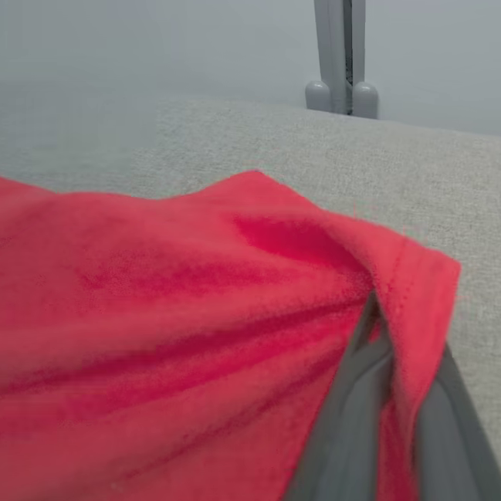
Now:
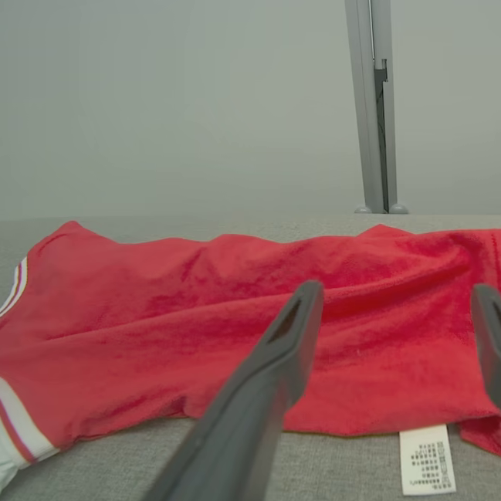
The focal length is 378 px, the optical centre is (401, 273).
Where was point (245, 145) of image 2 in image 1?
out of view
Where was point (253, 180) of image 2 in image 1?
[164, 24]
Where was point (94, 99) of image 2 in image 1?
out of view
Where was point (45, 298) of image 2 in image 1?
out of view
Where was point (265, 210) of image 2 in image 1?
[185, 70]
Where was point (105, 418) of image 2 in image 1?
out of view
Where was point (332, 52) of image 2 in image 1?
out of view
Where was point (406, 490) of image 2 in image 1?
out of view
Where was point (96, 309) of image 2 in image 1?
out of view
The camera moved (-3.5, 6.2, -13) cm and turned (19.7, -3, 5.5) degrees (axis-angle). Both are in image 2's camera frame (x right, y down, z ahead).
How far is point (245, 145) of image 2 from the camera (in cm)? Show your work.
In image 1: out of view, so can't triangulate
Depth: about 70.8 cm
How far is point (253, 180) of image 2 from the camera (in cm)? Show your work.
In image 1: (164, 24)
Lens distortion: too large to triangulate
Depth: about 74.4 cm
